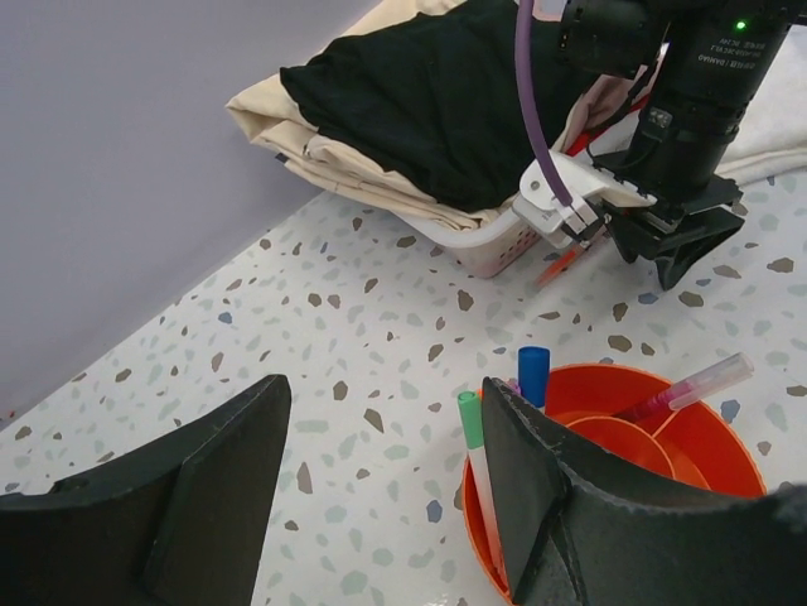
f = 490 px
### Were the pink pen at pixel (735, 369) dragged directly away from the gripper, would it drift left or right in this view?
right

### To put the cloth at pixel (267, 114) at the image centre by sliding the object itself, should it move left or right?
right

### Turning the photo upside down by flipping it top to bottom, on which side would the pink pen at pixel (735, 369) appear, right or left?
right

